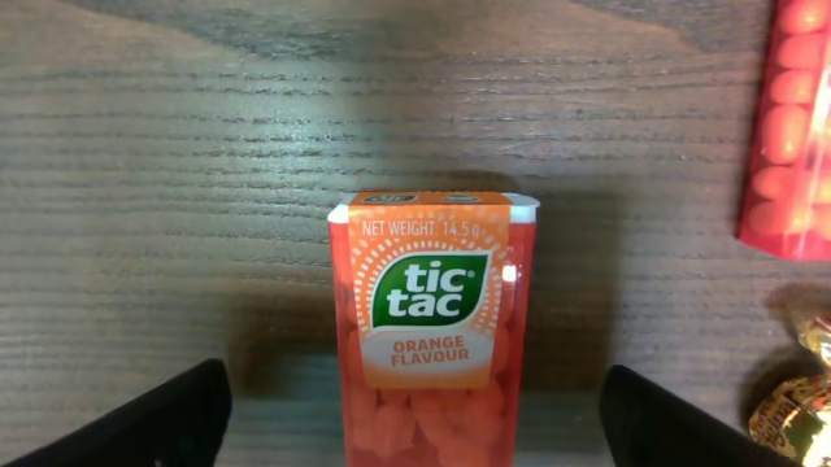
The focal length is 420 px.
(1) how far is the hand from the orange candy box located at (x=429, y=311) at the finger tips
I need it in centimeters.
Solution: 2.9 cm.
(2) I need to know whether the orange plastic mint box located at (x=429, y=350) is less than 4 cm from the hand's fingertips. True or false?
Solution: True.
